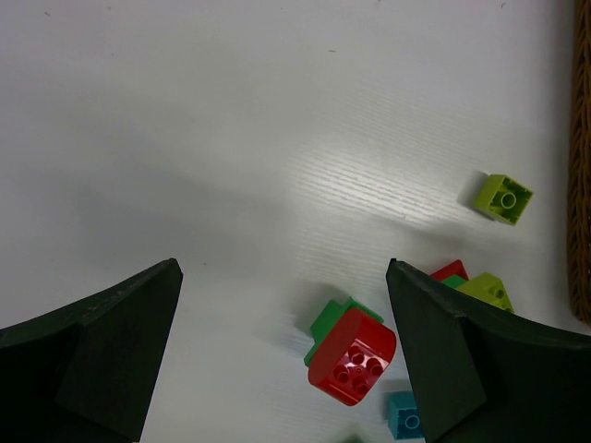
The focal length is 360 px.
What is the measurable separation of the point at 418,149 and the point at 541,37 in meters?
0.14

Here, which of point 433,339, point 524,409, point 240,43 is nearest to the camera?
point 524,409

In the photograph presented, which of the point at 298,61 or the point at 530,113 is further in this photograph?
the point at 530,113

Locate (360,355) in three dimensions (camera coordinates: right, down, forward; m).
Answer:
(0.041, 0.088, 0.238)

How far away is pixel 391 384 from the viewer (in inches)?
12.97

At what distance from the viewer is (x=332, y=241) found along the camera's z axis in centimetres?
30.2

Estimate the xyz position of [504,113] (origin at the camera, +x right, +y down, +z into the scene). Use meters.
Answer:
(0.174, -0.092, 0.303)

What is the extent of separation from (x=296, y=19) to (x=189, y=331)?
26.2cm

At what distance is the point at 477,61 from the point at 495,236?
15.0 cm

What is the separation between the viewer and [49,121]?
0.26 metres

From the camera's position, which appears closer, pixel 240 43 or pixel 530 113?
pixel 240 43

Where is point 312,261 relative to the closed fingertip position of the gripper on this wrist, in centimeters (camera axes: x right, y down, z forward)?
(1.8, 1.5, 15.3)

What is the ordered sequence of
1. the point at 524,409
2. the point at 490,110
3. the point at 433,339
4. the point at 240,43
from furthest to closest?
the point at 490,110 → the point at 240,43 → the point at 433,339 → the point at 524,409

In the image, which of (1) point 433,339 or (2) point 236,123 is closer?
(1) point 433,339

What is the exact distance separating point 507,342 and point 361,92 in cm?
25.4

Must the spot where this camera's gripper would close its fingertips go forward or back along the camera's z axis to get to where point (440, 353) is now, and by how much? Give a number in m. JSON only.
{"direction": "back", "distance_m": 0.052}

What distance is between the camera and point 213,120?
277 millimetres

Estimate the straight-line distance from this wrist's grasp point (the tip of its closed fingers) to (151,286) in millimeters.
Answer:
51

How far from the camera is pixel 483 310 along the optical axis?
89 mm

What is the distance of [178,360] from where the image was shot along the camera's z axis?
11.90 inches

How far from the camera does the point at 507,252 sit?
32.3 cm

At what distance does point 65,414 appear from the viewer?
76mm

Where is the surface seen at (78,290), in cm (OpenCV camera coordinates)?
(-17.5, 5.4, 28.4)

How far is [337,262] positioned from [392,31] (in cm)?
19.0

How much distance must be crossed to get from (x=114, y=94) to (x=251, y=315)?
0.662 feet

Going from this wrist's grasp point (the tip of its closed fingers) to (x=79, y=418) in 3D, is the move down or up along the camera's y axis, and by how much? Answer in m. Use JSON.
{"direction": "down", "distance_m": 0.026}

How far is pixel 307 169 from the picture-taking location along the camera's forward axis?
291 mm
